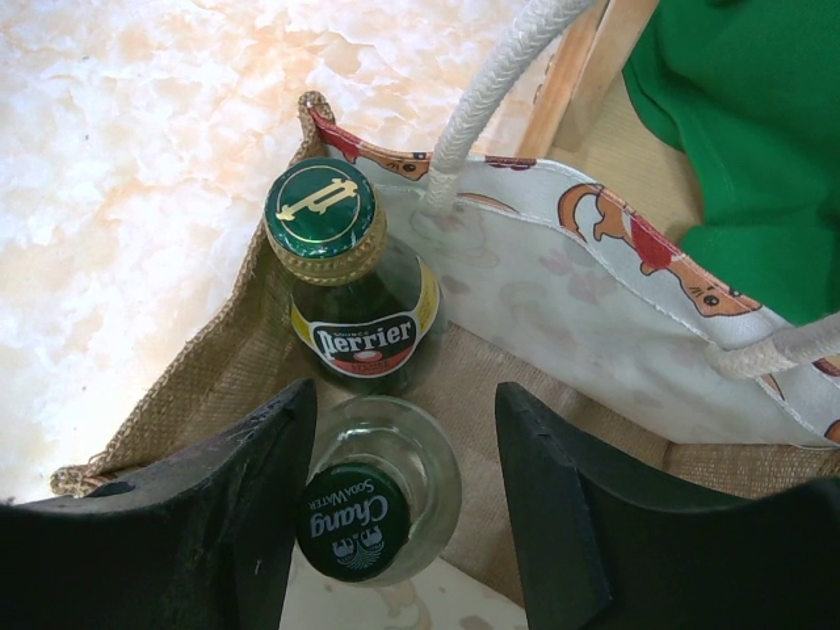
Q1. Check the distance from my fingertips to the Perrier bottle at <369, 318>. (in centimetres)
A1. about 2.4 centimetres

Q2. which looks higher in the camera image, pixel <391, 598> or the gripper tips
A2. the gripper tips

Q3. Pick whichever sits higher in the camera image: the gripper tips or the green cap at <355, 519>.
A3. the gripper tips

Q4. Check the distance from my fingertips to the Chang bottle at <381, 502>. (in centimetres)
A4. about 4.1 centimetres

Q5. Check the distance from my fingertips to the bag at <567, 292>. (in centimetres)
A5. about 9.2 centimetres

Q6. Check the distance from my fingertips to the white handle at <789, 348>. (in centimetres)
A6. about 10.6 centimetres

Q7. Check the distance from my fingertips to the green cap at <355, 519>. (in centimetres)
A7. about 4.4 centimetres

